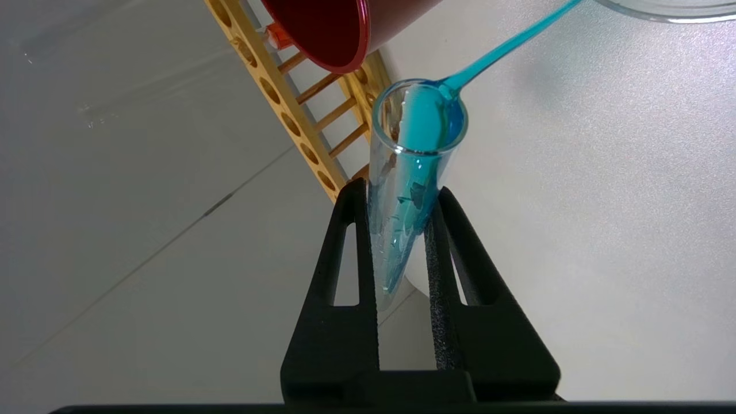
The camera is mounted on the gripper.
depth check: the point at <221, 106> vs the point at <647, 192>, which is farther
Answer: point at <221, 106>
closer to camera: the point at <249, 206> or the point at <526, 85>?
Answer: point at <526, 85>
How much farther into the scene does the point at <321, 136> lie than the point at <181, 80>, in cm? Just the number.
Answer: 11.9
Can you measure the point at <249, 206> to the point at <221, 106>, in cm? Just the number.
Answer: 14.2
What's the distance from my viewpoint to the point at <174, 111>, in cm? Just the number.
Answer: 43.0
